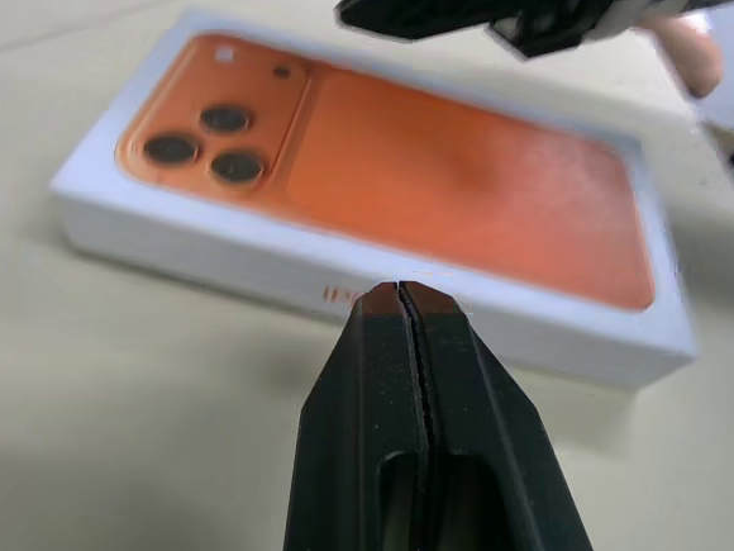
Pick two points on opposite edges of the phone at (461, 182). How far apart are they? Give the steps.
Physical span ≈ 16.7 cm
Endpoints: (148, 99), (641, 230)
Apparent span = √((641 - 148)² + (230 - 99)²) = 510 px
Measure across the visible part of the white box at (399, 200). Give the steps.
Physical span ≈ 18.4 cm
Endpoints: (99, 120), (676, 274)
Apparent span = √((676 - 99)² + (274 - 120)²) = 597 px
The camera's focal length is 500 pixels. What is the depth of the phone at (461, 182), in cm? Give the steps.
Depth = focal length · physical span / apparent span = 500 · 16.7 / 510 = 16.4 cm
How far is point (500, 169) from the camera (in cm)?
17.0
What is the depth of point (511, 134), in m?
0.18
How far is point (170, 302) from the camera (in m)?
0.14
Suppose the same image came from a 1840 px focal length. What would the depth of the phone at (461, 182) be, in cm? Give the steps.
Depth = focal length · physical span / apparent span = 1840 · 16.7 / 510 = 60.3 cm
